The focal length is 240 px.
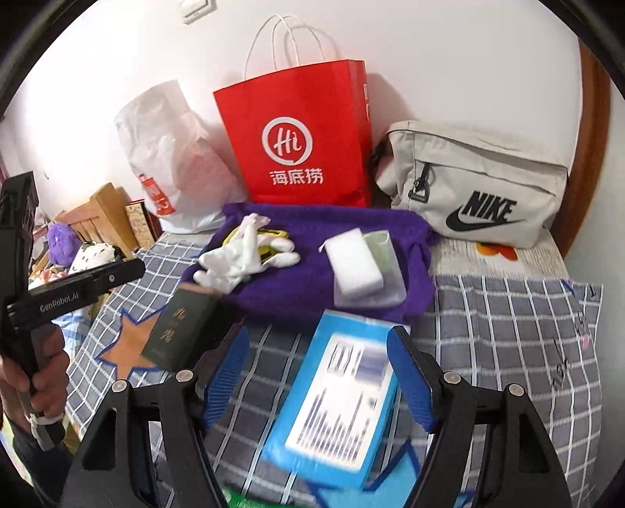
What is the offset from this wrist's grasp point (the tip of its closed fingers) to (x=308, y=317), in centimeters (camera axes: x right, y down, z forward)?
(-1.1, 2.0, 13.4)

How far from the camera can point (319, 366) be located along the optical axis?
0.648 feet

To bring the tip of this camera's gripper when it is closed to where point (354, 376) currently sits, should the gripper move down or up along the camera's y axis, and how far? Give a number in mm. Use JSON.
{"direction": "down", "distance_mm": 56}

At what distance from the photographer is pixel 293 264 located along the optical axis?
358mm

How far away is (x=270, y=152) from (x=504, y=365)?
450 millimetres

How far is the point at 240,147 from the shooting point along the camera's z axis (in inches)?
14.47

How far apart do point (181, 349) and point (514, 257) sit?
19.50 inches

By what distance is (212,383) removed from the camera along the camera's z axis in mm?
70

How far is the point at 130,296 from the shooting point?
0.381 m

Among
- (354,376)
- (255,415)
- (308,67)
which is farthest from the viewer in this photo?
(308,67)

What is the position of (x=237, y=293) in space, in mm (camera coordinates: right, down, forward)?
(-117, 40, 335)

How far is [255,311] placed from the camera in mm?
287

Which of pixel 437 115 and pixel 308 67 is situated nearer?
pixel 308 67

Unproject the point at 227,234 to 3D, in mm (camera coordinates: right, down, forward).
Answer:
(-160, -57, 404)

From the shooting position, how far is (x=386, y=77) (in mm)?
312

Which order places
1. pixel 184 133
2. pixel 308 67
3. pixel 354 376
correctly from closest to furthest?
pixel 354 376 → pixel 308 67 → pixel 184 133

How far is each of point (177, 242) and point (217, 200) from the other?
0.481ft

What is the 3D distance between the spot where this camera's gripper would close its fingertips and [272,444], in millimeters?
119

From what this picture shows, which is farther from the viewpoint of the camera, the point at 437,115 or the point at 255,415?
the point at 437,115

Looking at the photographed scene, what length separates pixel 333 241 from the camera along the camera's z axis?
0.992 ft

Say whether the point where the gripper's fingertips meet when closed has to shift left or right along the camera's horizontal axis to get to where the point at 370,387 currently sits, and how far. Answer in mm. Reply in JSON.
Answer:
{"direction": "right", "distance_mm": 42}

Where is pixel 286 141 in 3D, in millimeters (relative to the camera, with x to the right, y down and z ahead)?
(-48, -194, 336)

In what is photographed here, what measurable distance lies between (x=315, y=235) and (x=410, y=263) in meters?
0.166

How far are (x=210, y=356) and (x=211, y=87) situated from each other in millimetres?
550

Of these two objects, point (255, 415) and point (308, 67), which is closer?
point (255, 415)

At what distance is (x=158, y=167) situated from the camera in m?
0.330

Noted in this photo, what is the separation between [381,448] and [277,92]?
1.492ft
